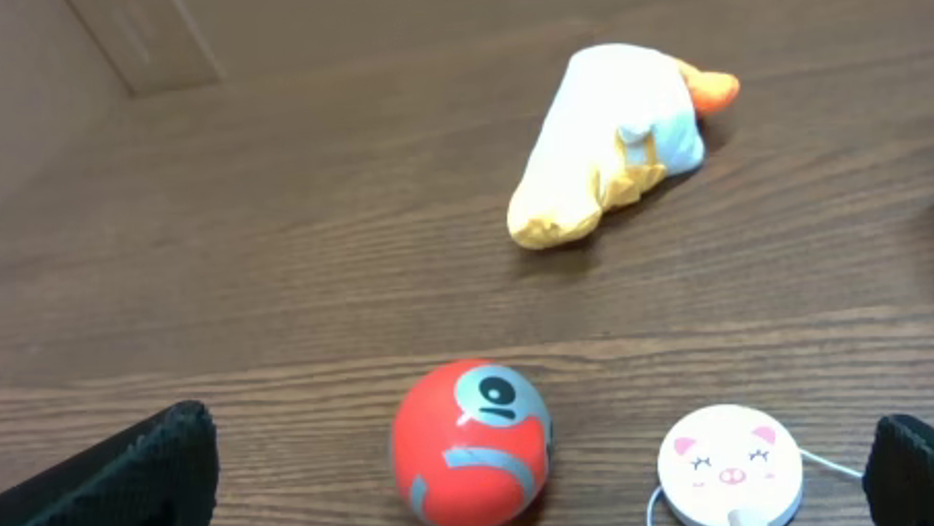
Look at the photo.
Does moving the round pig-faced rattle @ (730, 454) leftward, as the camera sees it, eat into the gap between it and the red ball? Yes.
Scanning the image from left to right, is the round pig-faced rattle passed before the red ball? No.
